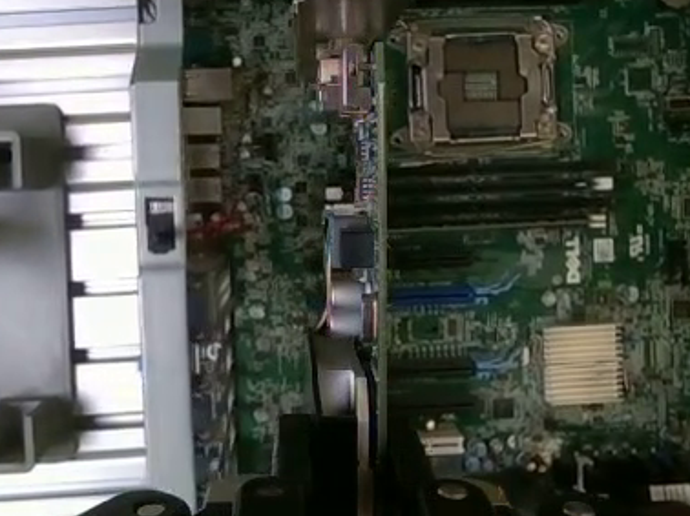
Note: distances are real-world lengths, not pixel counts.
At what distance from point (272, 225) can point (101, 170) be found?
0.348ft

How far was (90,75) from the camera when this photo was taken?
15.81 inches

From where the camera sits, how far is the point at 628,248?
42.0cm

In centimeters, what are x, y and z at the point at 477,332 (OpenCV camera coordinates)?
(7.4, 4.1, 41.4)

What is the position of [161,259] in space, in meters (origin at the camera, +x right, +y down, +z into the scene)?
(-0.064, 0.001, 0.247)

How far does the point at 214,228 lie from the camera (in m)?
0.382

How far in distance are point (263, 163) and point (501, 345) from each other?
16.8 cm

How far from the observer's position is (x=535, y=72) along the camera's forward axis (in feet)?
1.316

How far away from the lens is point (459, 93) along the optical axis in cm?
39.9

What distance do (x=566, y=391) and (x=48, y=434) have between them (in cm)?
29.0

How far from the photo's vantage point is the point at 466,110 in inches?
15.75

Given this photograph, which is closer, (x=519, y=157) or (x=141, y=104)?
(x=141, y=104)

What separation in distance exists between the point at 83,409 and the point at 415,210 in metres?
0.223

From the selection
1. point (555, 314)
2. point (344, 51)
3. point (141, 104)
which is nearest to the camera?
point (344, 51)

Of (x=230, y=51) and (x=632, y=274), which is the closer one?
(x=230, y=51)

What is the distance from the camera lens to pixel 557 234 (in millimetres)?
414

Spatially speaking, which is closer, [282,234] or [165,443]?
[165,443]

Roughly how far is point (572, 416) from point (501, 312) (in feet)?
0.239

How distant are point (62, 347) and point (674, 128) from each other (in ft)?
1.217

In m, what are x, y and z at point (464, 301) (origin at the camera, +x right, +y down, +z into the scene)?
(0.066, 0.024, 0.408)

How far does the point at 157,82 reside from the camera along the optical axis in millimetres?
241

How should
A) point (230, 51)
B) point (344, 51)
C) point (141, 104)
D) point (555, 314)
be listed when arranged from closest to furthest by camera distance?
point (344, 51), point (141, 104), point (230, 51), point (555, 314)

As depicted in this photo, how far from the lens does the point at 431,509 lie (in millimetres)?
112
